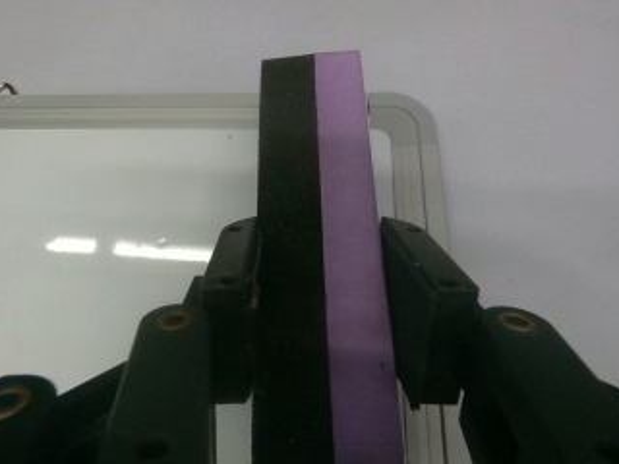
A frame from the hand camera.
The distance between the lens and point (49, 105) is 18 cm.
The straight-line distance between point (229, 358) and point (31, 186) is 14 cm.
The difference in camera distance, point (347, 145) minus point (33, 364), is -2 cm.
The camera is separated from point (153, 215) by 15 cm.
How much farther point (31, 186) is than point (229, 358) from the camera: 9 cm.
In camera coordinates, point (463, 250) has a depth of 16 cm.
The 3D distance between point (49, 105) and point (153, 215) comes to 8 cm.
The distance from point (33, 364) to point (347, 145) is 12 cm.
